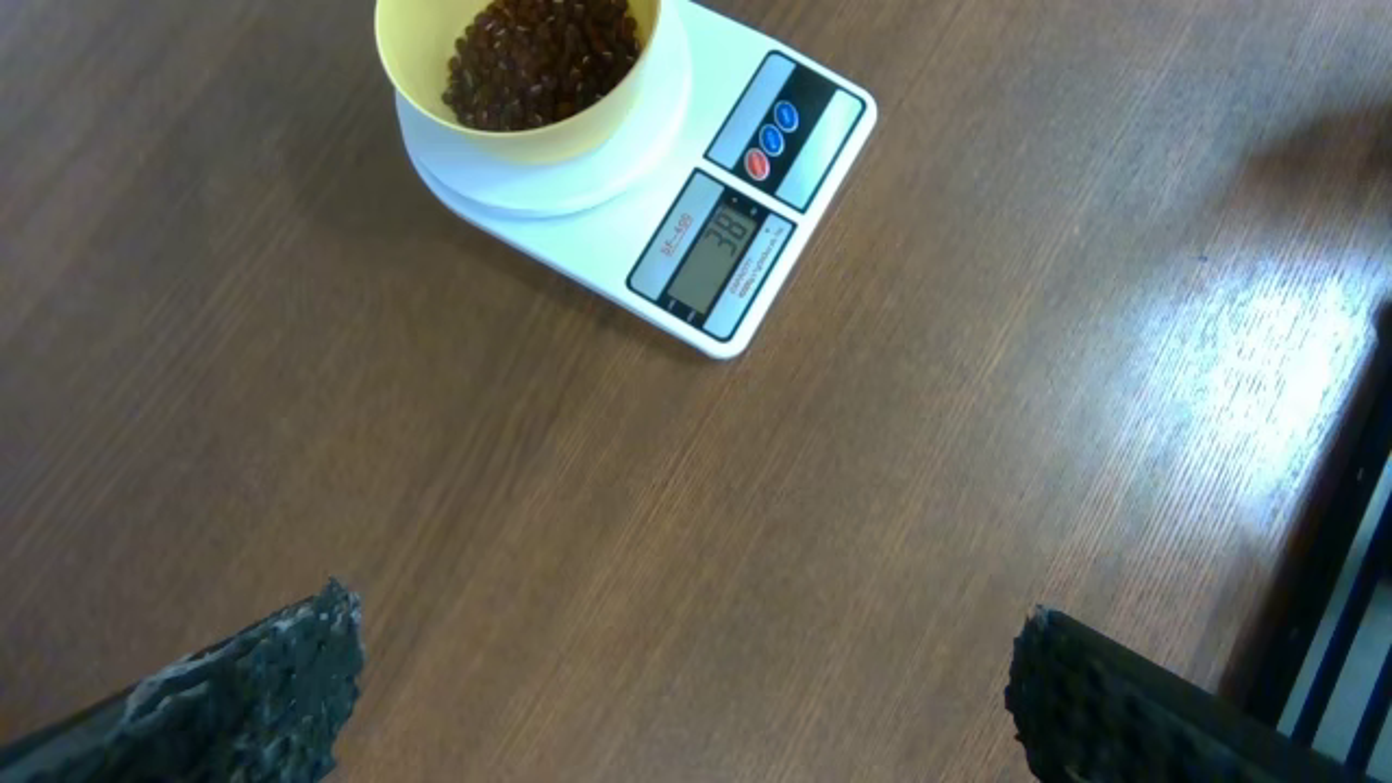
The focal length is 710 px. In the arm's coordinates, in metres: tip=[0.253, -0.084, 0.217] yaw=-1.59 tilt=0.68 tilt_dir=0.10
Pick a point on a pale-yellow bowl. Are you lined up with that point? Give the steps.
Pale-yellow bowl: pixel (407, 57)
Where the gripper would land if lowered vertically: (741, 578)
Gap right in the image ≈ -0.139 m
Gap up in the image ≈ 0.216 m
Image right, in the arm's axes = (cos(yaw), sin(yaw)) = (cos(-1.59), sin(-1.59)) = (-0.019, -1.000)
Image up, in the arm's axes = (-sin(yaw), cos(yaw)) = (1.000, -0.019)
Move = gap right · image right + gap up · image up = -0.139 · (-0.019, -1.000) + 0.216 · (1.000, -0.019) = (0.219, 0.135) m
Goal = tip + move = (0.253, -0.084) + (0.219, 0.135) = (0.472, 0.051) m
Distance to move = √(0.219² + 0.135²) = 0.257 m
Lined up (within 0.02 m)? 0.257 ≥ 0.02, so no
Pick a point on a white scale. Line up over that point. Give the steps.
White scale: pixel (675, 218)
Where the gripper would land if lowered vertically: (741, 578)
Gap right in the image ≈ -0.029 m
Gap up in the image ≈ 0.163 m
Image right, in the arm's axes = (cos(yaw), sin(yaw)) = (cos(-1.59), sin(-1.59)) = (-0.019, -1.000)
Image up, in the arm's axes = (-sin(yaw), cos(yaw)) = (1.000, -0.019)
Move = gap right · image right + gap up · image up = -0.029 · (-0.019, -1.000) + 0.163 · (1.000, -0.019) = (0.164, 0.026) m
Goal = tip + move = (0.253, -0.084) + (0.164, 0.026) = (0.417, -0.058) m
Distance to move = √(0.164² + 0.026²) = 0.166 m
Lined up before moving (within 0.02 m)? 0.166 ≥ 0.02, so no
